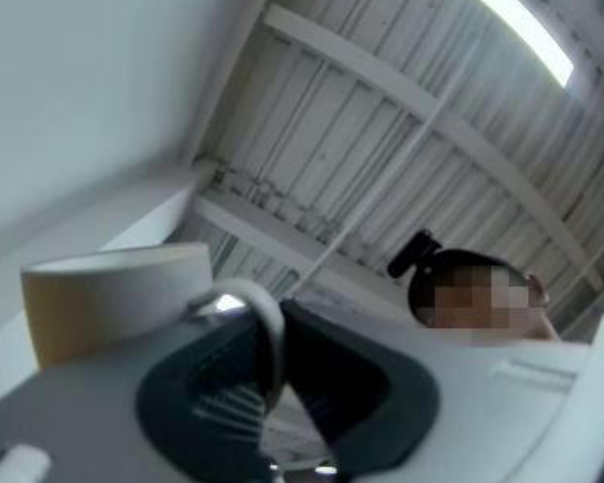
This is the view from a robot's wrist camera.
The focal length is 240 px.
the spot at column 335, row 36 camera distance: 1.13 m
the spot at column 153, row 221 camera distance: 1.26 m
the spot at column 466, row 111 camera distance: 1.53 m
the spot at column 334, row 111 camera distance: 1.63 m
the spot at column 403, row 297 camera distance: 2.44 m
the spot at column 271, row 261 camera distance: 2.47 m
